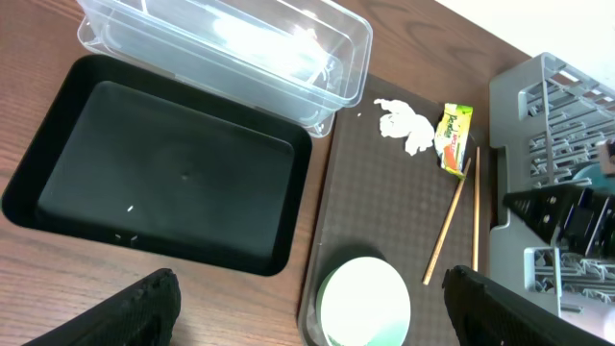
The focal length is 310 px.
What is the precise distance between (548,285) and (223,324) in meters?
0.432

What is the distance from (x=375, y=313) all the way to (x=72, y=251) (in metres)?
0.349

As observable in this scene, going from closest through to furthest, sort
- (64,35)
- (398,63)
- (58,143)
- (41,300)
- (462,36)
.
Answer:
1. (41,300)
2. (58,143)
3. (64,35)
4. (398,63)
5. (462,36)

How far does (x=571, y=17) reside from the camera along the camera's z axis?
0.598m

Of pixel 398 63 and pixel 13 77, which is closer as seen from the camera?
pixel 13 77

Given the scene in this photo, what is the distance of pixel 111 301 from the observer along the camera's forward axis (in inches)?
2.78

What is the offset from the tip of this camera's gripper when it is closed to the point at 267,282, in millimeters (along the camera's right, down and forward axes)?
(-50, 97, 277)

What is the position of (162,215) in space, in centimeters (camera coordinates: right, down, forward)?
(-16.4, 4.8, 34.8)

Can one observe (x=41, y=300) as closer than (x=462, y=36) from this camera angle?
Yes

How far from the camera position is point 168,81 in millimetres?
358

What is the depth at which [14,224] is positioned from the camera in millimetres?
282

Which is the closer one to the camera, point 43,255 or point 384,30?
point 43,255

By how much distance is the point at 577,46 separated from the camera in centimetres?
65.2

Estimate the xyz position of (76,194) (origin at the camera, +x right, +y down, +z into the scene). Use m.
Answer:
(-0.244, 0.022, 0.323)

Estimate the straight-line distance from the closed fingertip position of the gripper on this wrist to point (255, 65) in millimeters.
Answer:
275

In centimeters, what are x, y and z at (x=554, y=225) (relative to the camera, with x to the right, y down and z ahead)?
(24.5, 5.2, 30.9)

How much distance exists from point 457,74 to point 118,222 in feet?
1.977

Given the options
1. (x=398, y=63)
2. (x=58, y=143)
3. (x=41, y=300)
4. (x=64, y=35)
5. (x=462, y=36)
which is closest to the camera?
(x=41, y=300)

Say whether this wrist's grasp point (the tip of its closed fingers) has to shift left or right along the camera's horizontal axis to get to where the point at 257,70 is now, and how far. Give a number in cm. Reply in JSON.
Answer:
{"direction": "left", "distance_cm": 5.5}

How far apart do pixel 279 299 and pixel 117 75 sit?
0.320m

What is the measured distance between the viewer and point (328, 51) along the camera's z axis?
0.464 metres

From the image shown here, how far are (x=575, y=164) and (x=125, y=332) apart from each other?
730 millimetres

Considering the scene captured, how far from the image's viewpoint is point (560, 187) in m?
0.315

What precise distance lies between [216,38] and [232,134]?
139mm

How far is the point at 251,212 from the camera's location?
1.258ft

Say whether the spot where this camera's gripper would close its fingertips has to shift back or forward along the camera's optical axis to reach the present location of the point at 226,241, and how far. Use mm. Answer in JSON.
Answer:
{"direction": "forward", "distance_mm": 270}

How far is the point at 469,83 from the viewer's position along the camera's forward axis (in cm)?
59.9
